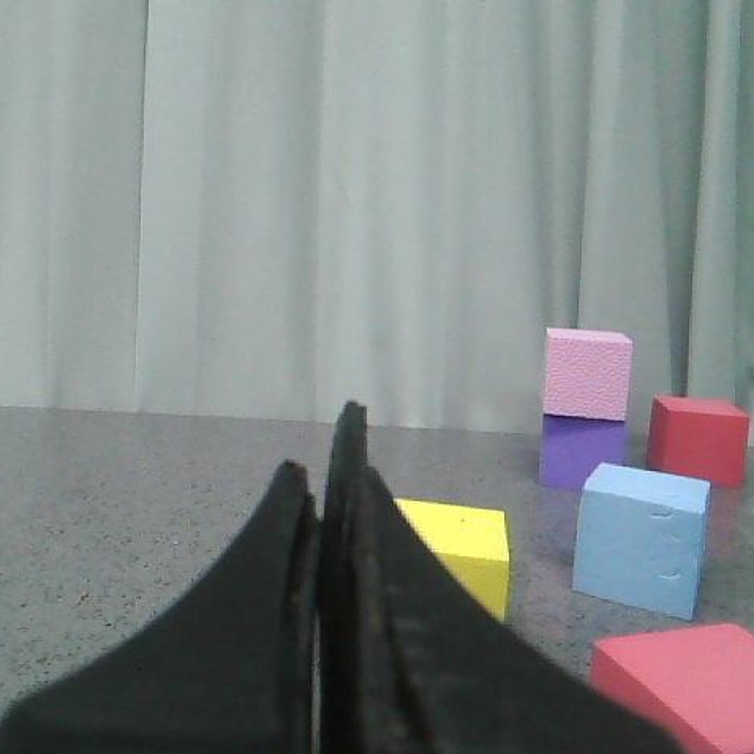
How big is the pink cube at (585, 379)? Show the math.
Physical size: about 6.5 cm
Edges: (583, 416), (590, 331)
Apparent size = sqrt((590 - 583)^2 + (416 - 331)^2) = 85 px
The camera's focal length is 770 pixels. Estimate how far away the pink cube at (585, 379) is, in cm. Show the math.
Depth = focal length * physical size / apparent size = 770 * 6.5 / 85 = 58.9 cm
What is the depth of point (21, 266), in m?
0.78
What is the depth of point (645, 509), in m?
0.41
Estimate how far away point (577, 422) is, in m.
0.60
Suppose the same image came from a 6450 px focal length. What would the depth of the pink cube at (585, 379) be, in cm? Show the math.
Depth = focal length * physical size / apparent size = 6450 * 6.5 / 85 = 493.2 cm
